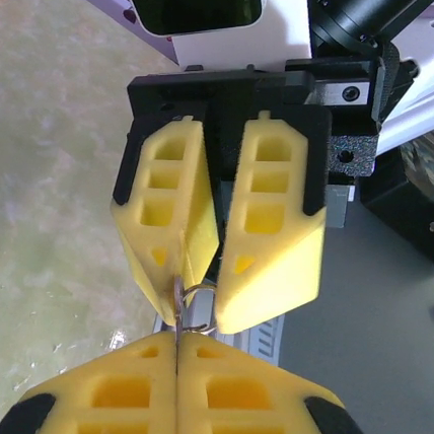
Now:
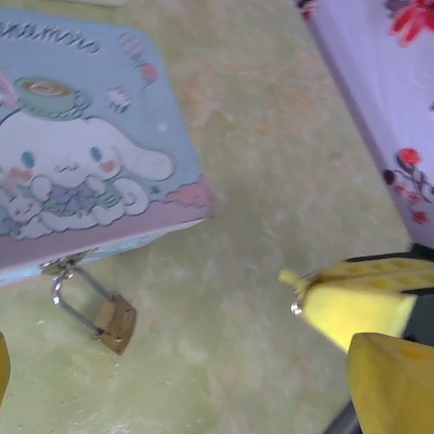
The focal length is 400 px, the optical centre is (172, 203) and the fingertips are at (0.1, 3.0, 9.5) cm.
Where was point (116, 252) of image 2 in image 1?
out of view
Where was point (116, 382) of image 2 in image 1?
out of view
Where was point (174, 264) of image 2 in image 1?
out of view
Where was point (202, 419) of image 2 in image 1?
[77, 313]
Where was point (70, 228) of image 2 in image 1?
out of view
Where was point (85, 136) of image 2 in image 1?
out of view
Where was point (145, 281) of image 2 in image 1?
out of view
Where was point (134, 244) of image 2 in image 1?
out of view
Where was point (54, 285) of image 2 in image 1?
out of view
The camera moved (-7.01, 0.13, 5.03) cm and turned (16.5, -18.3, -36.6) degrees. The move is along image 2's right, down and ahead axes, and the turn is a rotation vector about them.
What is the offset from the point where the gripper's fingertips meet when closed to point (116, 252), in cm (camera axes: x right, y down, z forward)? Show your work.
Match in image 1: out of view, so can't triangulate
Depth by eye ≈ 26.5 cm
Right of the camera = (x − centre x) × depth ÷ focal length = (116 − 172) × 26.5 ÷ 400 = -3.7 cm
Down from the camera = (y − centre y) × depth ÷ focal length = (252 − 203) × 26.5 ÷ 400 = 3.2 cm
From the fingertips = (right, down, depth) − fingertips = (-3.7, 3.2, 26.5) − (0.1, 3.0, 9.5) = (-3.8, 0.2, 17.0) cm
If I closed now, would that point be between the fingertips? no
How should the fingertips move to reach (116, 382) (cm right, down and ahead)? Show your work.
Match in image 1: out of view, so can't triangulate
Depth by eye ≈ 24.2 cm
Right of the camera = (x − centre x) × depth ÷ focal length = (116 − 172) × 24.2 ÷ 400 = -3.4 cm
Down from the camera = (y − centre y) × depth ÷ focal length = (382 − 203) × 24.2 ÷ 400 = 10.8 cm
From the fingertips = (right, down, depth) − fingertips = (-3.4, 10.8, 24.2) − (0.1, 3.0, 9.5) = (-3.5, 7.8, 14.7) cm
If I closed now, would that point be between the fingertips? no
